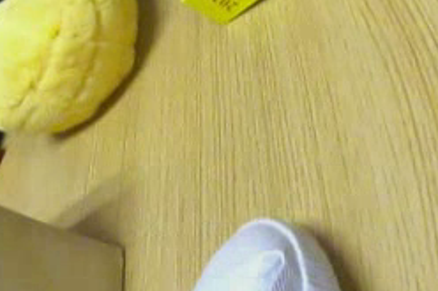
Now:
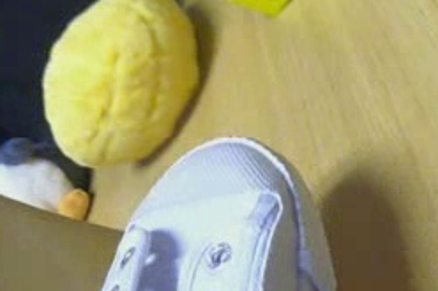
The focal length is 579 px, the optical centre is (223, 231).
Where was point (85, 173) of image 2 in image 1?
out of view
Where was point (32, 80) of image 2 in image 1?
out of view
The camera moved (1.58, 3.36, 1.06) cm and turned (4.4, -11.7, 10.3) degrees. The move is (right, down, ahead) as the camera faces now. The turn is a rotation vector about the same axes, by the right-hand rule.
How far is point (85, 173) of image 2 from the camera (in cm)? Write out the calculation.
Same point in image 1: out of view, so can't triangulate
Depth ≈ 69.7 cm
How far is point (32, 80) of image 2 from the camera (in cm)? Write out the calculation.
Same point in image 1: out of view, so can't triangulate
Depth ≈ 85.9 cm
